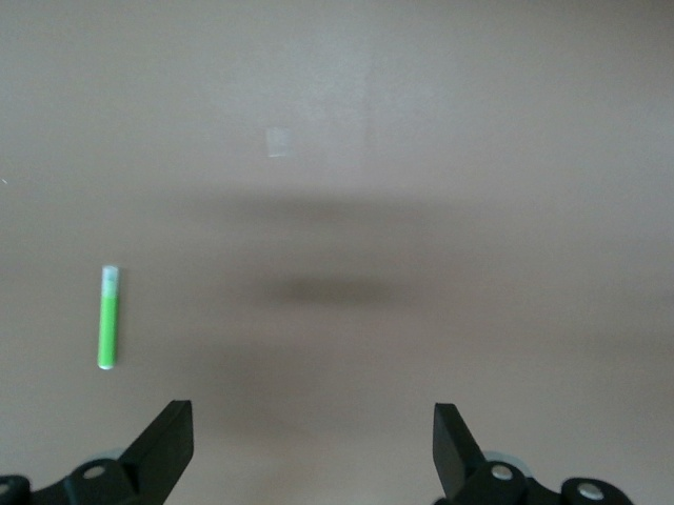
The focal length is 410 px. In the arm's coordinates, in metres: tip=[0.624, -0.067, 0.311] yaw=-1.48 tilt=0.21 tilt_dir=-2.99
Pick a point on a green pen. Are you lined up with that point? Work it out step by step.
Green pen: pixel (108, 317)
Going straight down, the gripper lands at: (327, 228)
Gap right in the image ≈ -0.269 m
Gap up in the image ≈ -0.102 m
Image right, in the arm's axes = (cos(yaw), sin(yaw)) = (cos(-1.48), sin(-1.48)) = (0.091, -0.996)
Image up, in the arm's axes = (-sin(yaw), cos(yaw)) = (0.996, 0.091)
Move = gap right × image right + gap up × image up = -0.269 × (0.091, -0.996) + (-0.102) × (0.996, 0.091) = (-0.126, 0.259) m
Goal = tip + move = (0.624, -0.067) + (-0.126, 0.259) = (0.498, 0.192) m
Distance to move = √((-0.126)² + 0.259²) = 0.288 m
Lined up (within 0.02 m)? 0.288 ≥ 0.02, so no
